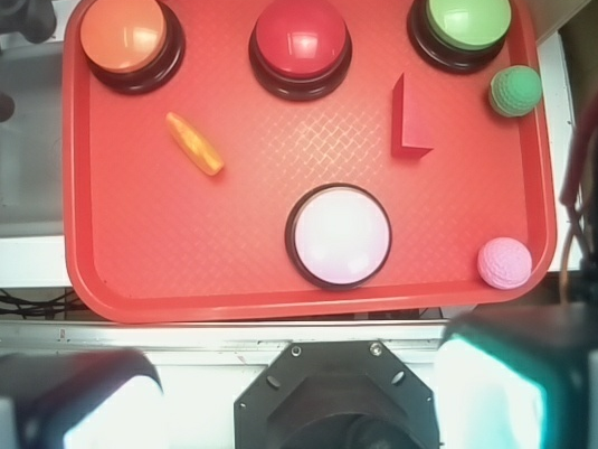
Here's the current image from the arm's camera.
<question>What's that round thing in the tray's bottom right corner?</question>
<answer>It's a small pink ball with a textured surface.</answer>
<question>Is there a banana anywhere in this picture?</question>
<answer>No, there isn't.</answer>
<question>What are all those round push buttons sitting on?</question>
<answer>A red tray</answer>
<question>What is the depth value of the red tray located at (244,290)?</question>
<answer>roughly 12.2 inches</answer>
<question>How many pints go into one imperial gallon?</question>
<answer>Eight pints</answer>
